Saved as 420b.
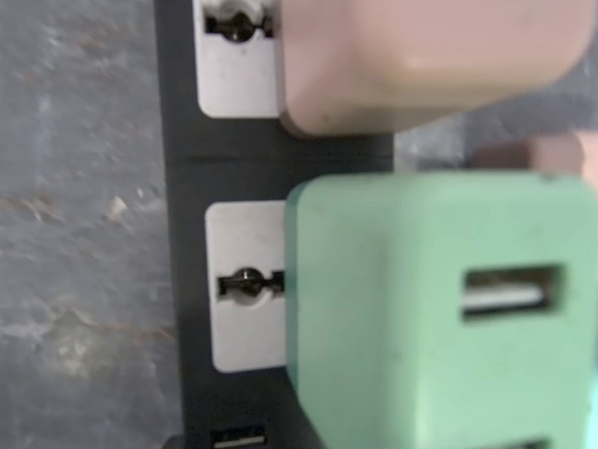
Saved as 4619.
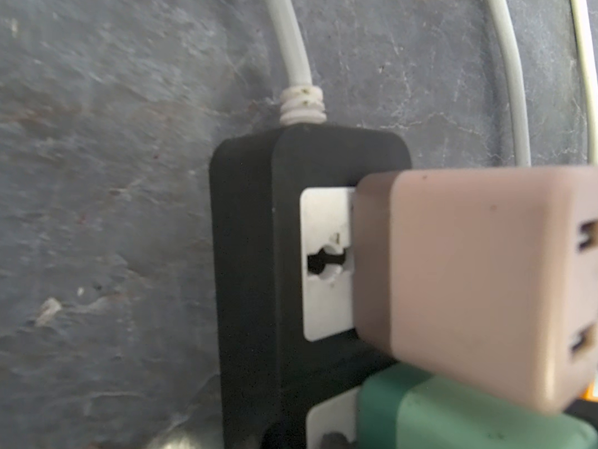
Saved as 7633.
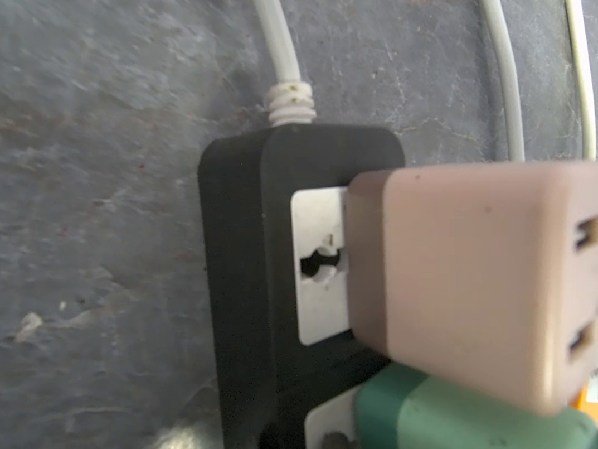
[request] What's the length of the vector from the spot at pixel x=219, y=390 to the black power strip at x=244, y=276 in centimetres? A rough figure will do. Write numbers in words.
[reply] four centimetres
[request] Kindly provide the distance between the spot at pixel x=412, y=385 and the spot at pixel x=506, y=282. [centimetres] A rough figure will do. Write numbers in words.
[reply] four centimetres
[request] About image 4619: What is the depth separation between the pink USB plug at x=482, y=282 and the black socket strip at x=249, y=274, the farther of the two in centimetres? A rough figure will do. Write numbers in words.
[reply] two centimetres
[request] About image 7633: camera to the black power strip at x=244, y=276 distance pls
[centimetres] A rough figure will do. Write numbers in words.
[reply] nine centimetres
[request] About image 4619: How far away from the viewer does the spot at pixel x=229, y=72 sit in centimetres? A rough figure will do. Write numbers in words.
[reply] eleven centimetres
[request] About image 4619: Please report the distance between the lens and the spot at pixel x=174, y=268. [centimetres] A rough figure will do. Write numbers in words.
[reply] ten centimetres
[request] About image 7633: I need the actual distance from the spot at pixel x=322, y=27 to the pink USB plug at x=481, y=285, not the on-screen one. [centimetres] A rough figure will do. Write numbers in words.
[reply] ten centimetres
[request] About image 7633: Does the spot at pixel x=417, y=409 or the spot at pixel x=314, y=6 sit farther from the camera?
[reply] the spot at pixel x=314, y=6
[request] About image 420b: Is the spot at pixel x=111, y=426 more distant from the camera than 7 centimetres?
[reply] yes
